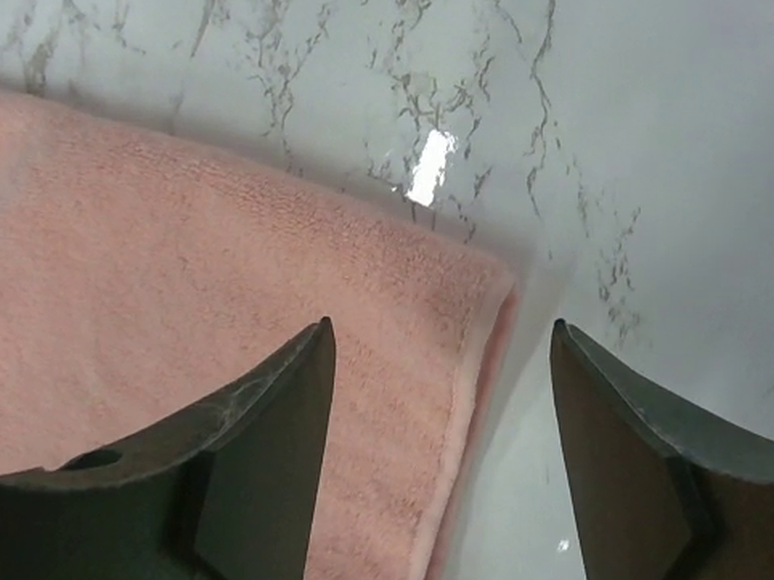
For alignment with the towel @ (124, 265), the direction of travel is left.
The along-axis distance from the fingertips to the towel works out to 6.9cm.
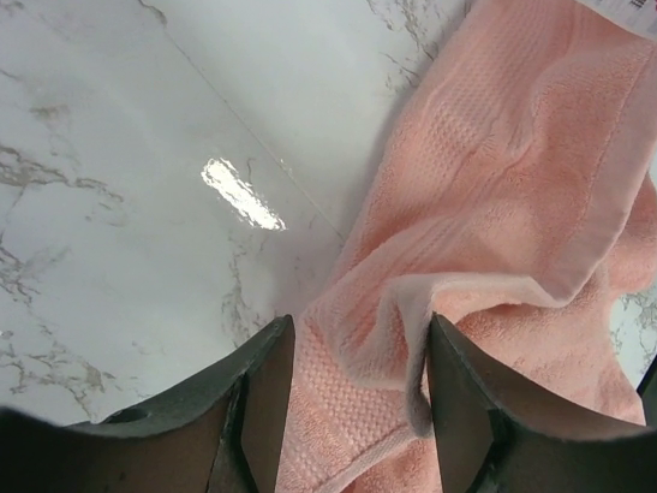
For alignment with the small white tag, the direction of travel is right.
The along-axis distance from the fingertips to the pink towel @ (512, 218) works out to 7.7cm.
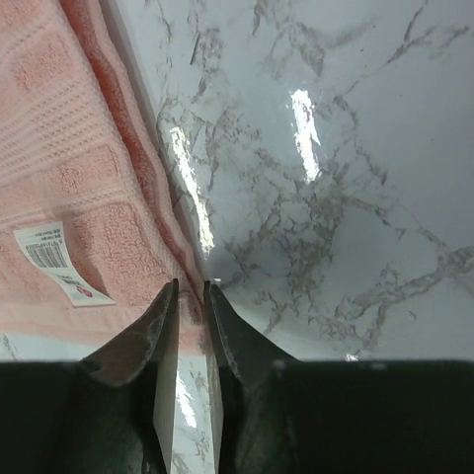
For alignment with the white tag, the direction of travel is left.
The along-axis distance from the fingertips to the towel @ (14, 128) works out to 7.0cm.
